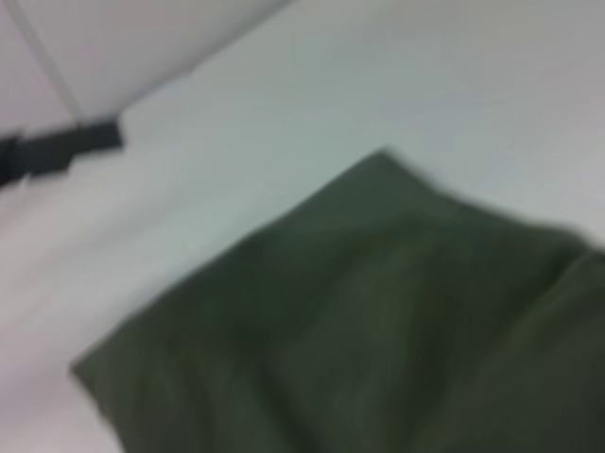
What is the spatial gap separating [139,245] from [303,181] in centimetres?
15.5

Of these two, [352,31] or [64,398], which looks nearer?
[64,398]

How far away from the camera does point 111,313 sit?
428 mm

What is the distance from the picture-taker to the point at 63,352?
16.15 inches

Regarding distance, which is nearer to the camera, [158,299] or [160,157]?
[158,299]

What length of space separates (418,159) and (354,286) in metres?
0.136

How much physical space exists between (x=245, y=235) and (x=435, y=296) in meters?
0.174

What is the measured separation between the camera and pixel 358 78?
0.610 meters

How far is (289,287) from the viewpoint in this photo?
14.59 inches

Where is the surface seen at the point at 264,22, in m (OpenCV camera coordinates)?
(-0.070, -0.332, 0.924)

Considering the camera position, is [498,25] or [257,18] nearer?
[498,25]

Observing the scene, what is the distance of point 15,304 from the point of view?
0.499m

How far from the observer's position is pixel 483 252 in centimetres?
33.5

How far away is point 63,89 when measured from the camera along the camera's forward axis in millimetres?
773

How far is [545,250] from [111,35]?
2.215ft

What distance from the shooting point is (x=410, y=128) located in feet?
1.580

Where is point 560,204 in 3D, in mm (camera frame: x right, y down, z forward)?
(150, -14, 344)

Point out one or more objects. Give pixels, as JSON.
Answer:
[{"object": "shirt", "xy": [378, 330]}]
